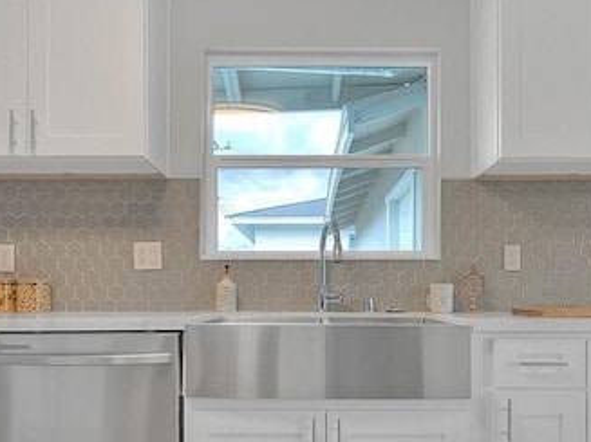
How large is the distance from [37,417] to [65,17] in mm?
1415

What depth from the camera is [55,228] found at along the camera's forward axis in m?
2.95

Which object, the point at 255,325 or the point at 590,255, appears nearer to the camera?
the point at 255,325

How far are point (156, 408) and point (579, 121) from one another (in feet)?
5.89

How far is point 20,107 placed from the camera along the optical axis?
255 cm

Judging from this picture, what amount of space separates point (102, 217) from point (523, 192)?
5.90 ft

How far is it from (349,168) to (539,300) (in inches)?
38.9

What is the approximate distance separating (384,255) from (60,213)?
1.39 m

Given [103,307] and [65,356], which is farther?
[103,307]

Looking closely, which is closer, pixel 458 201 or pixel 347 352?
pixel 347 352

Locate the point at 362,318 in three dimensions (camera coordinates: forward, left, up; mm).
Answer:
(2645, -264, -385)

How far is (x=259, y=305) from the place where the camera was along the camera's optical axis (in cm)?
289

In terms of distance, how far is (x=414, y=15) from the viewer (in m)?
2.98

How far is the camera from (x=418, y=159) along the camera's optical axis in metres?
2.94

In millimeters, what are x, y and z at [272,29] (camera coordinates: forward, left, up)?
(2990, 96, 810)

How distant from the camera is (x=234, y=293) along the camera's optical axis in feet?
9.25

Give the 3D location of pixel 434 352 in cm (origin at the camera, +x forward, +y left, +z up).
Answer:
(209, -44, -41)

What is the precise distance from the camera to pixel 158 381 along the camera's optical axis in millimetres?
2163

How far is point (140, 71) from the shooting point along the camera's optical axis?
8.36 feet

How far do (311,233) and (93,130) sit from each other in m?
0.99

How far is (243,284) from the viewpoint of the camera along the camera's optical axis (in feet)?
9.52
